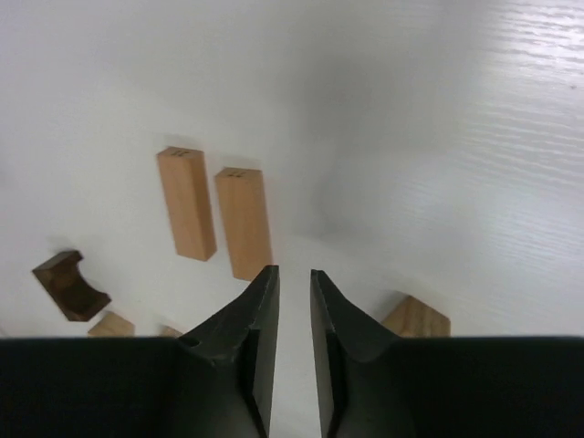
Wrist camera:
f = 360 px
Operator: From where the camera stands, is pixel (413, 62) or pixel (213, 338) closer? Return JSON.
Robot: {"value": "pixel (213, 338)"}
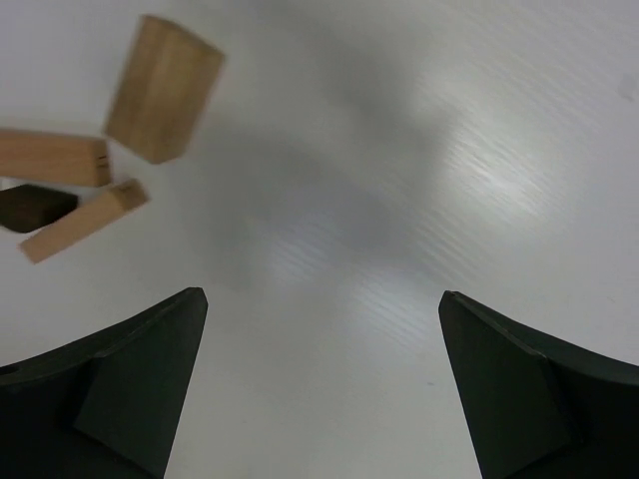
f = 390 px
Operator: From where the camera stands, is pixel (440, 390) or pixel (476, 375) closer? Return JSON.
Robot: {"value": "pixel (476, 375)"}
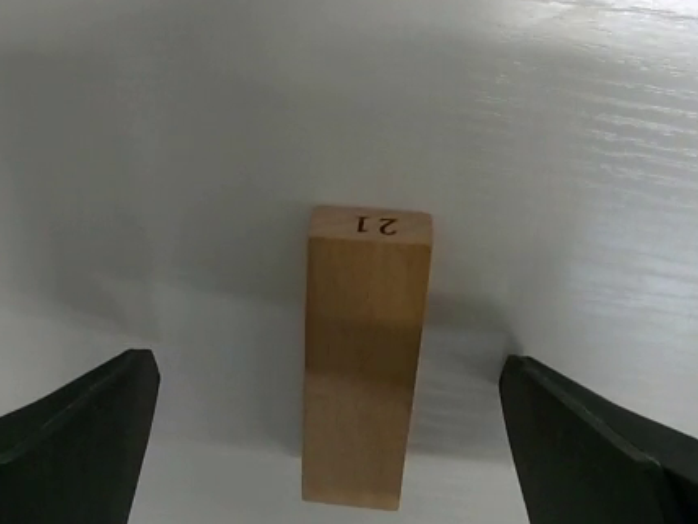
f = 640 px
Operator: From where the camera stands, is pixel (667, 319) or pixel (576, 386) closer? Return JSON.
Robot: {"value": "pixel (576, 386)"}
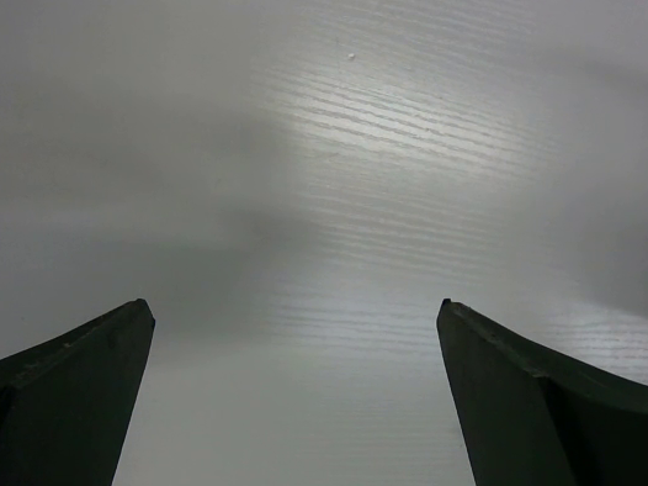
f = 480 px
Operator: From where the camera stands, is pixel (521, 397) or pixel (403, 114) closer? Return JSON.
Robot: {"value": "pixel (521, 397)"}
